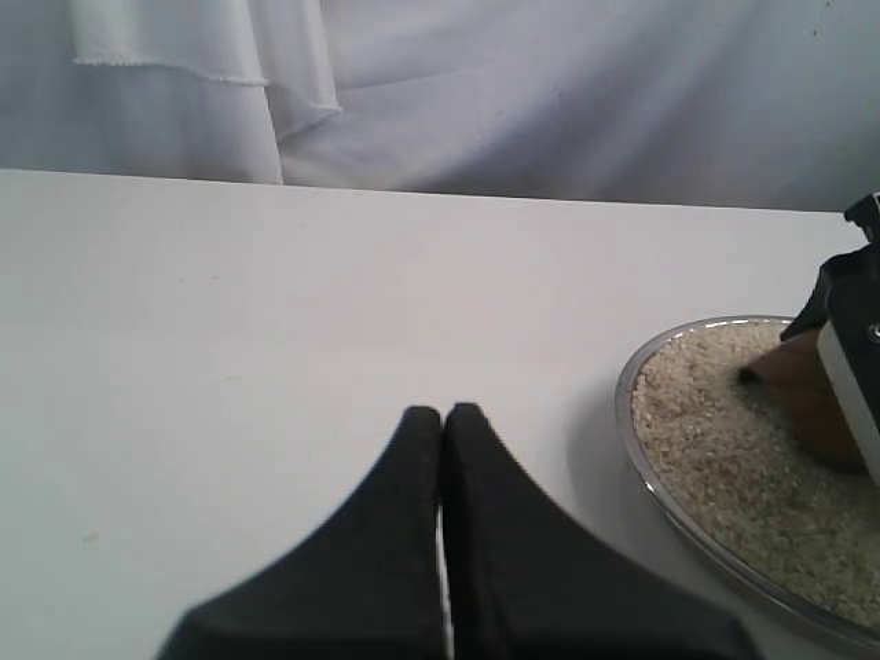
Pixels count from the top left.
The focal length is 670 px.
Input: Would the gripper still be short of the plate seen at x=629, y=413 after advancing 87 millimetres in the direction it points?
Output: Yes
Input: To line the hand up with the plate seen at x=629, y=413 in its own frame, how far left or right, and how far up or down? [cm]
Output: It's 9.7 centimetres right and 10.5 centimetres down.
